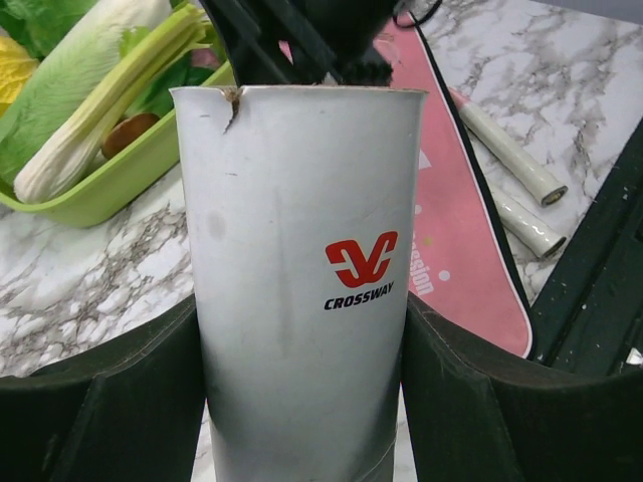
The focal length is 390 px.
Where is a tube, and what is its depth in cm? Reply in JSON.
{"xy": [301, 251], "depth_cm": 8.6}
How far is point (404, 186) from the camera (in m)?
0.094
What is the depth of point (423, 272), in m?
0.372
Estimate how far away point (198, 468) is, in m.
0.347
